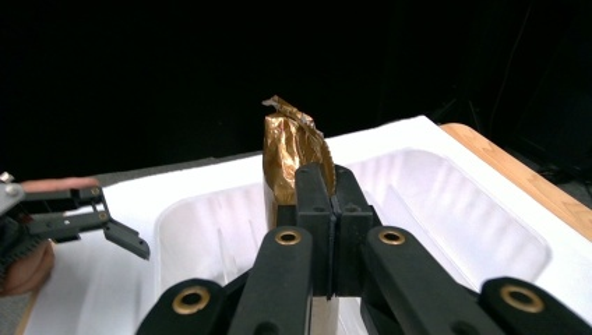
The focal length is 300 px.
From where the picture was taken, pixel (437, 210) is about 0.26 m away.
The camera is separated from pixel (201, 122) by 1.22 m.
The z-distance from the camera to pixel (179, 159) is 1.32 m.
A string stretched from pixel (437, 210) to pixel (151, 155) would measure 1.26 m.
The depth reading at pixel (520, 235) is 0.20 m.
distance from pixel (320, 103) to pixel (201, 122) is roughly 0.49 m
